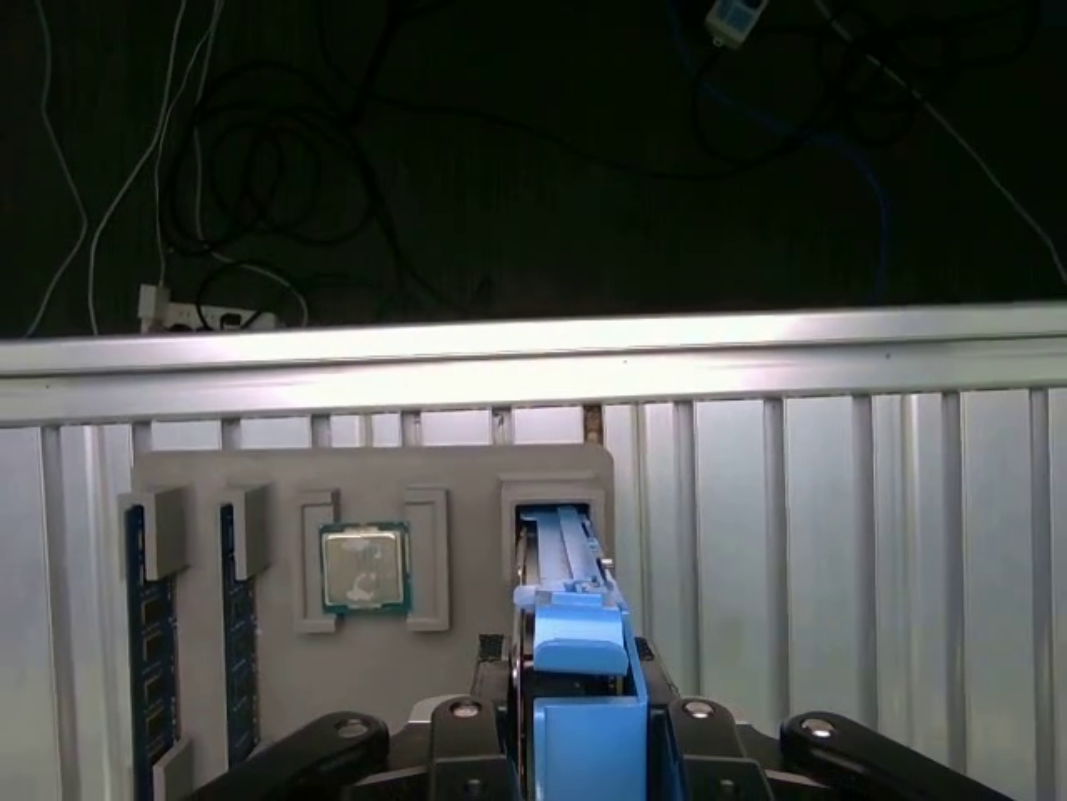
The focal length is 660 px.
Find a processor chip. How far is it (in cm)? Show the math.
Pixel: (364, 576)
Endpoints: (363, 525), (365, 610)
Span in pixels = sqrt((365 - 363)^2 + (610 - 525)^2) = 85 px
Physical span: about 3.5 cm
Distance = focal length * physical span / span in pixels = 660 * 3.5 / 85 = 27.2 cm
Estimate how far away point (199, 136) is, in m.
1.126
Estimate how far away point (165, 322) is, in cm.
111.2
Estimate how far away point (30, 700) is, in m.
0.293
